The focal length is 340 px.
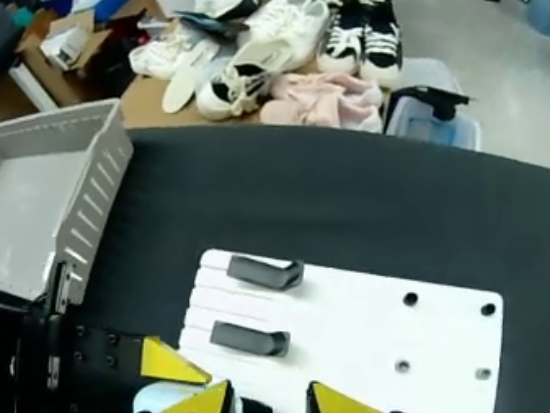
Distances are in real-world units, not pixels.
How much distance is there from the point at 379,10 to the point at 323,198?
2.404 ft

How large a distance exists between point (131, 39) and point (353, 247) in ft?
5.809

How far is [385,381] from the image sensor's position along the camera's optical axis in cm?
25.3

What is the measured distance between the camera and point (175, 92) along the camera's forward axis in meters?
0.813

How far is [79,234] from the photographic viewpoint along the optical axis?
0.325m

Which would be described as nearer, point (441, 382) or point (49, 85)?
point (441, 382)

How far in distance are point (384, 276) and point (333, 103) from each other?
0.425 meters

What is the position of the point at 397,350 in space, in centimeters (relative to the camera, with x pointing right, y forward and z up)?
(10.7, 26.5, -12.1)

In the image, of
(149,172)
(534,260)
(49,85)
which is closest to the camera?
(534,260)

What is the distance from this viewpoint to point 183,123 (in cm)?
78.0

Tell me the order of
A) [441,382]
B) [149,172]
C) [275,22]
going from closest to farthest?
[441,382]
[149,172]
[275,22]

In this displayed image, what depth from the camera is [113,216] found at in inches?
15.01

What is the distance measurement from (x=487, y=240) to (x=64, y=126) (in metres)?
0.540

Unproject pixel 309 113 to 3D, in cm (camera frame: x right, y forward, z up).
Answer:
(6.5, 64.2, 17.9)

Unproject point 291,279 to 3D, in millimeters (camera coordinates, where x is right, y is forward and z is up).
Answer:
(14, 280, -61)

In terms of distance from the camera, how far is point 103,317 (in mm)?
320

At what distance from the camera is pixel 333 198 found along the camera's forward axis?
0.353m

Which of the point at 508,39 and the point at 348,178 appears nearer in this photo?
the point at 348,178

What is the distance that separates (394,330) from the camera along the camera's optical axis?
274 mm

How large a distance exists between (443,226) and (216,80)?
22.90 inches

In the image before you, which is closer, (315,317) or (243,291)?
(315,317)

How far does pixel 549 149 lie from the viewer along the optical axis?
4.137ft

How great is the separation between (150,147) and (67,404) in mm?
343
